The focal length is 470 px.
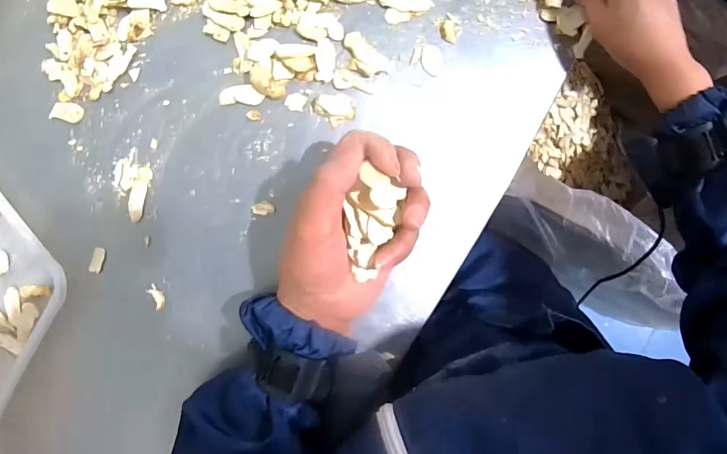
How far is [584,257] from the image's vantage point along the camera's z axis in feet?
1.611

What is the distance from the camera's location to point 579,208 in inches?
18.41

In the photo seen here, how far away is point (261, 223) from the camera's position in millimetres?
362

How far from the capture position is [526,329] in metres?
0.320

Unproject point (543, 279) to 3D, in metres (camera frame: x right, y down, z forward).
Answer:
(0.200, 0.057, 0.493)

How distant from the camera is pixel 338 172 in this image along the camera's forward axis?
0.909 feet

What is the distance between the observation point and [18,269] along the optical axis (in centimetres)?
34.5

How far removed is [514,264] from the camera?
0.495m

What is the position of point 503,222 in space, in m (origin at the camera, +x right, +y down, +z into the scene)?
(0.160, -0.005, 0.521)

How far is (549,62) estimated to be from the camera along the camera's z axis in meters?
0.370

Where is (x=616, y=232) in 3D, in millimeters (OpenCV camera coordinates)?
(276, 4, 460)

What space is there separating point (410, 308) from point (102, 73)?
0.332 metres

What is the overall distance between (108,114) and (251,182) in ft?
0.478

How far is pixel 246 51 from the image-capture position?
0.353 m

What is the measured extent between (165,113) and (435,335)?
295 mm

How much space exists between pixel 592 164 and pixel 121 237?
31.75 inches

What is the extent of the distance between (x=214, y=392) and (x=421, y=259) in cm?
18.8
